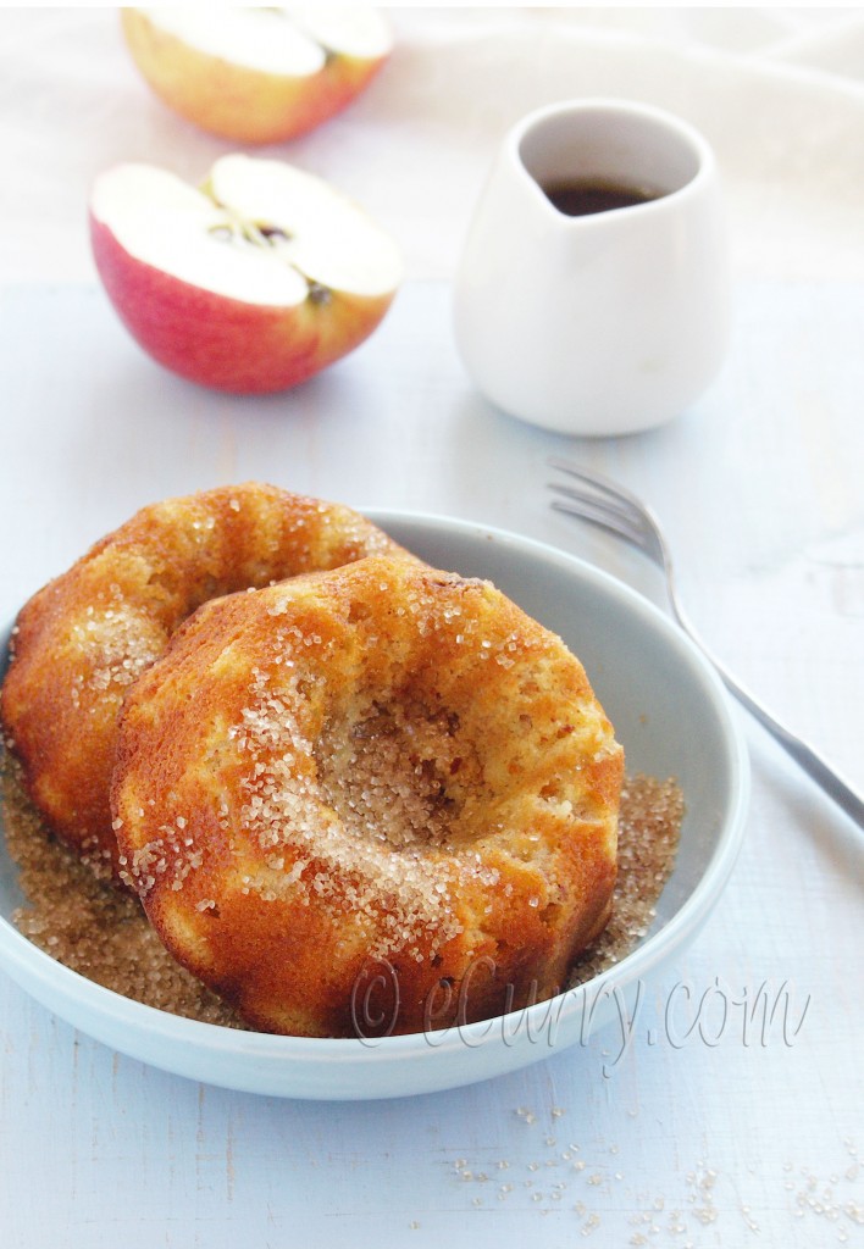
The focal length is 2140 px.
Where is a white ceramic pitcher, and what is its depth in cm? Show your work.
Position in the image: (597, 272)
Opposite edges: (574, 432), (619, 100)
Size in the image = √((619 - 574)² + (432 - 100)²) = 335 px
Physical size ≈ 8.5 cm
Depth = focal length · physical size / size in the image = 2140 · 8.5 / 335 = 54.3 cm
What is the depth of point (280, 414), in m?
0.568
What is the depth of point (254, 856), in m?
0.375
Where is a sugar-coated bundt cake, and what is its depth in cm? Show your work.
Position in the image: (367, 803)
Opposite edges: (120, 750), (612, 851)
Size in the image = √((612 - 120)² + (851 - 750)²) = 502 px
Physical size ≈ 9.1 cm
Depth = focal length · physical size / size in the image = 2140 · 9.1 / 502 = 38.8 cm
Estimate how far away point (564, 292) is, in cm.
53.3
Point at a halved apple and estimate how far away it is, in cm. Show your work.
Position in the image: (241, 270)
Opposite edges: (90, 236), (388, 303)
Size in the image = √((388 - 90)² + (303 - 236)²) = 305 px
Physical size ≈ 7.9 cm
Depth = focal length · physical size / size in the image = 2140 · 7.9 / 305 = 55.4 cm
